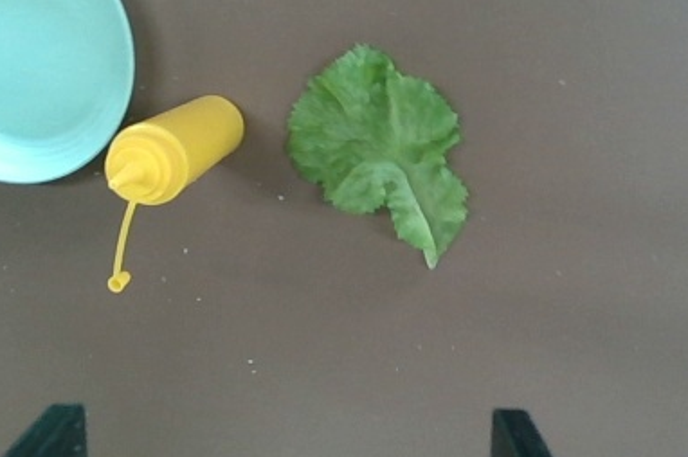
To tow the yellow squeeze bottle near 159,155 farther from the green lettuce leaf, which way should the robot drag it, right or left? Answer: left
Put a dot at the midpoint of the green lettuce leaf and the yellow squeeze bottle near 159,155: is the green lettuce leaf to the dot's right or left? Answer: right
